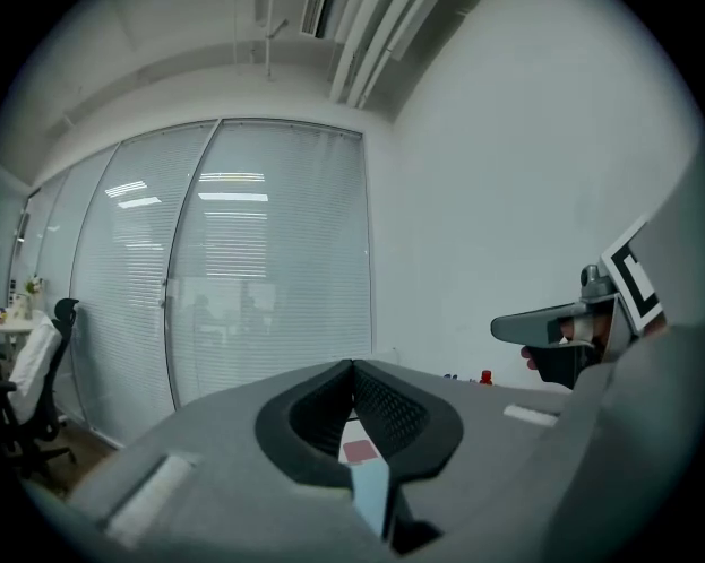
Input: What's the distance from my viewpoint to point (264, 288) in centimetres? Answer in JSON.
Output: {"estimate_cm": 77}
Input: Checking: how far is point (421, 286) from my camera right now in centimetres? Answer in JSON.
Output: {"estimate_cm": 85}
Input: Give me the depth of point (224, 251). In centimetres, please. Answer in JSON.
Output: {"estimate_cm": 73}
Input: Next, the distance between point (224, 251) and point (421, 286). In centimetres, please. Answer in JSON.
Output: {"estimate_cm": 102}
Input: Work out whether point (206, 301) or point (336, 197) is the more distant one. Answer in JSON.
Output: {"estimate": "point (336, 197)"}
